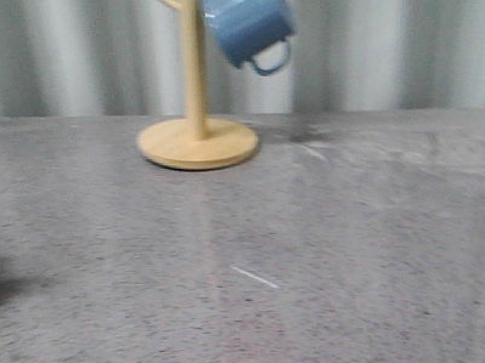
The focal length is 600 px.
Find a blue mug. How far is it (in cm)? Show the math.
Position in the image: (247, 15)
Edge pixels: (219, 44), (290, 10)
Size in the image = √((290 − 219)² + (44 − 10)²) = 79 px
Real size ≈ 7.2 cm
Distance = focal length × real size / size in the image = 600 × 7.2 / 79 = 54.7 cm
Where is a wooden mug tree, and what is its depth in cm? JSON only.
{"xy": [196, 141], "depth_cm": 62.7}
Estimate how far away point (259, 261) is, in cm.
43.8
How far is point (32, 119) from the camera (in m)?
0.741
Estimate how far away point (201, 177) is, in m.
0.577
